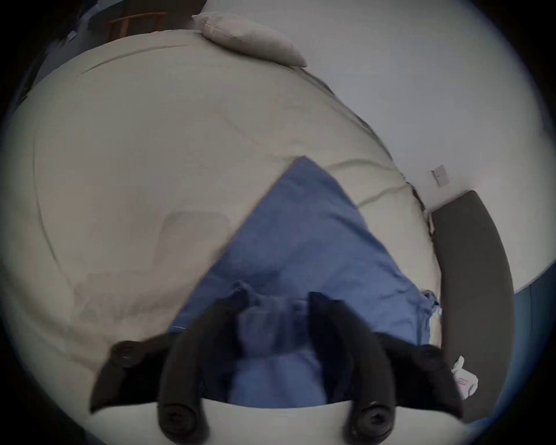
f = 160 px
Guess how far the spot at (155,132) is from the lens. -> 11.0 cm
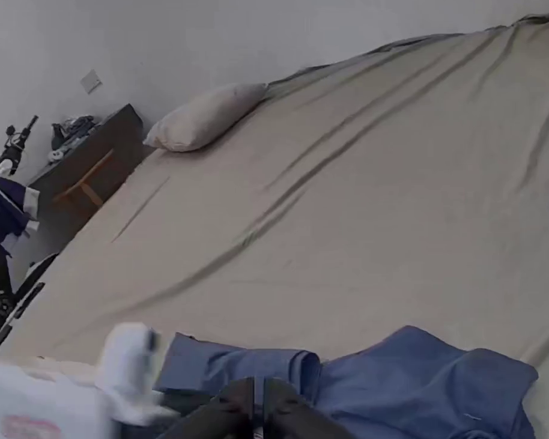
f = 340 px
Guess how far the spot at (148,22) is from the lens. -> 141.4 cm
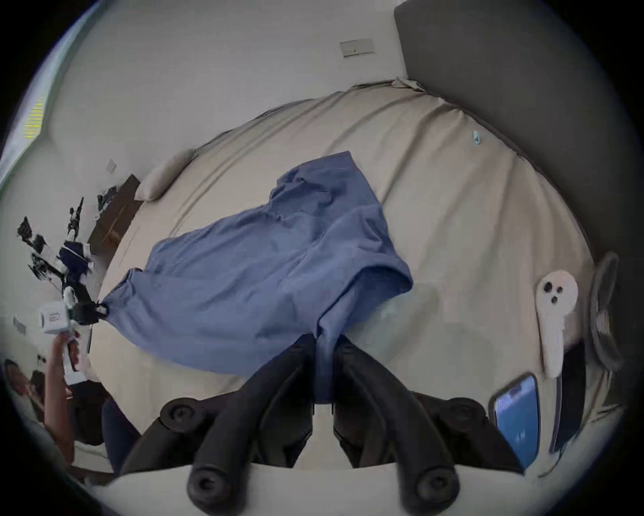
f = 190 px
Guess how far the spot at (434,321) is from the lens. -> 18.9 cm
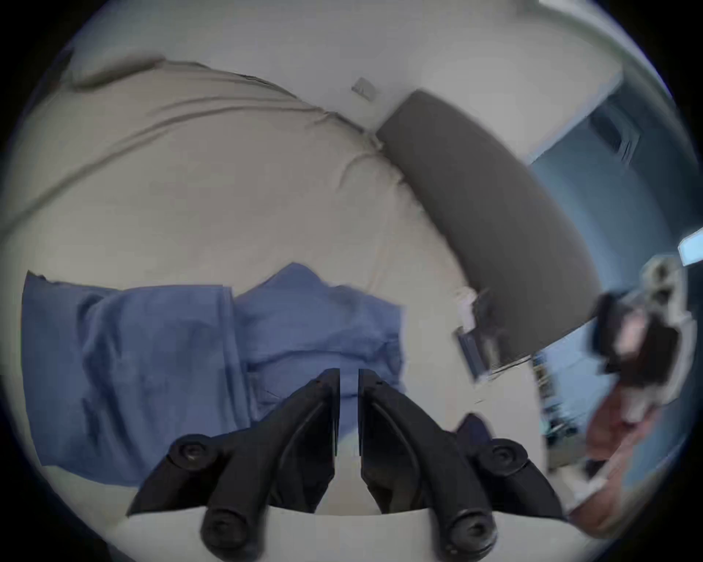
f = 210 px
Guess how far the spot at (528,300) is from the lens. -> 55.1 cm
